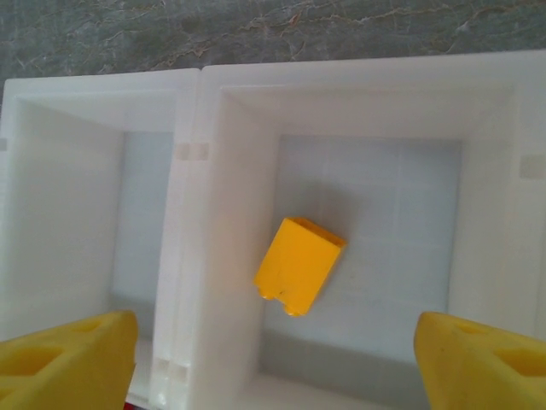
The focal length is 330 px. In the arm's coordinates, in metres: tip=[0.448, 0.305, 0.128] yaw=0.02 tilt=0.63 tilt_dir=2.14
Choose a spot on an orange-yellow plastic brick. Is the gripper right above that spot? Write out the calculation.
Orange-yellow plastic brick: pixel (304, 251)
Where the gripper would land: (341, 276)
Error right in the picture ≈ -0.012 m
Error up in the picture ≈ 0.016 m
Picture right, in the arm's axes = (cos(yaw), sin(yaw)) = (cos(0.02), sin(0.02)) = (1.000, 0.020)
Picture up, in the arm's axes = (-sin(yaw), cos(yaw)) = (-0.020, 1.000)
Move = error right × picture right + error up × picture up = -0.012 × (1.000, 0.020) + 0.016 × (-0.020, 1.000) = (-0.012, 0.016) m
Target = tip + move = (0.448, 0.305) + (-0.012, 0.016) = (0.436, 0.321) m
Distance to move = √((-0.012)² + 0.016²) = 0.02000 m
Lined up (within 0.02 m)? 0.02000 ≥ 0.02, so no
